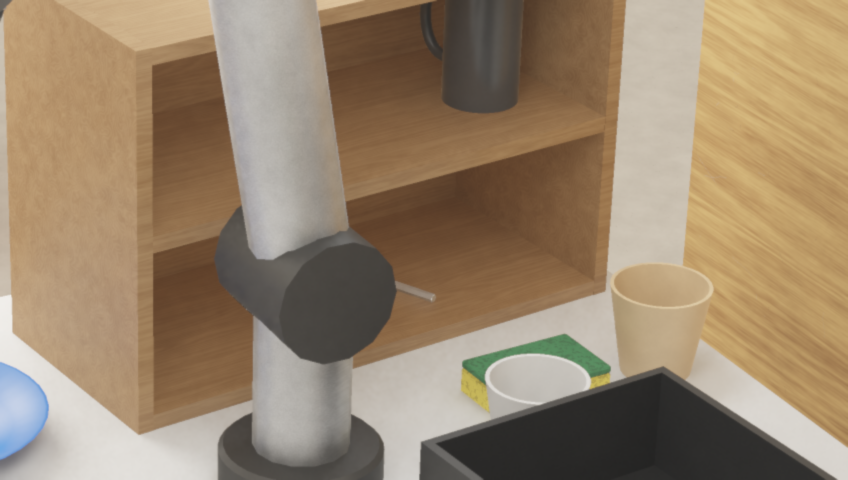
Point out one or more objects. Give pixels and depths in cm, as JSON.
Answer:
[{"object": "cup", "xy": [659, 316], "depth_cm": 233.2}]

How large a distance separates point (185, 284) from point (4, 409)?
9.92 inches

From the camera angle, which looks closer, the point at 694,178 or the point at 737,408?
the point at 737,408

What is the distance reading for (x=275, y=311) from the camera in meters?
2.077

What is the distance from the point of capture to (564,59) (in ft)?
8.106

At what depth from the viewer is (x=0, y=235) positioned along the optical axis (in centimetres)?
449.3

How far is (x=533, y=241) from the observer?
2570 mm

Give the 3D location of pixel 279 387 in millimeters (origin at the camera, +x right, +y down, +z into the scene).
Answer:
(-106, 108, 2140)

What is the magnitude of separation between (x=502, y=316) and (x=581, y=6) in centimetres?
26.9

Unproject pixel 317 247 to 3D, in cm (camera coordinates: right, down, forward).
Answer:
(-7.6, 0.5, 207.5)

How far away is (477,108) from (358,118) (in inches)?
3.98

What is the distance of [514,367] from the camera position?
2247mm

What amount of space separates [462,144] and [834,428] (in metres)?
0.529

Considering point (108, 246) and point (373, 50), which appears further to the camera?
point (373, 50)

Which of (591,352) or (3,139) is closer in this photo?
(591,352)

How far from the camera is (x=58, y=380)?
7.687 ft

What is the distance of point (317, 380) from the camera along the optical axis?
2.134 m

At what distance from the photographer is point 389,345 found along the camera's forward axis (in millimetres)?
2393
